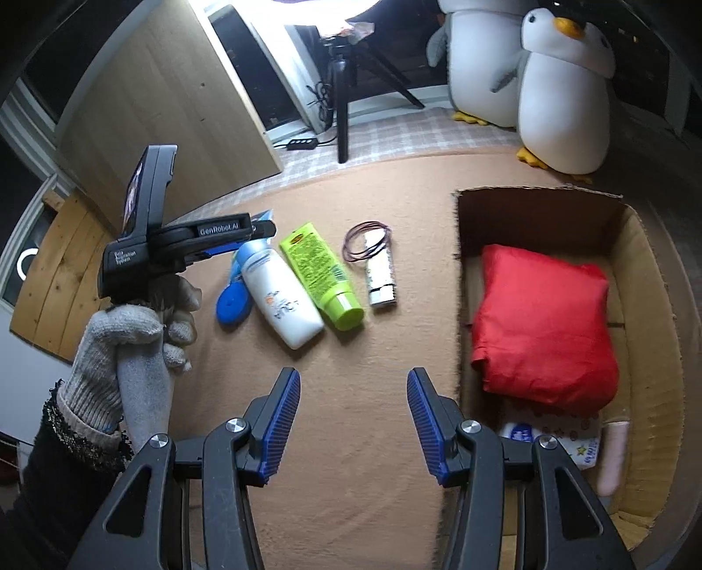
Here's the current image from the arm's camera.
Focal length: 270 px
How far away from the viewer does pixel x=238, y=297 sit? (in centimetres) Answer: 28.7
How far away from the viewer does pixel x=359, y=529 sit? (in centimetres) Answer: 15.9
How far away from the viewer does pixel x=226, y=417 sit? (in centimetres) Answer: 24.2
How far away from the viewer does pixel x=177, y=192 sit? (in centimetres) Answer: 44.0
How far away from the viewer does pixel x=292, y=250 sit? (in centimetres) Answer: 29.4
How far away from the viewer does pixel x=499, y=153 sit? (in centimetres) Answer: 27.0
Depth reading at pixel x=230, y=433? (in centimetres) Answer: 7.0
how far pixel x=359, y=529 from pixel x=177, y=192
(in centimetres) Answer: 61.7
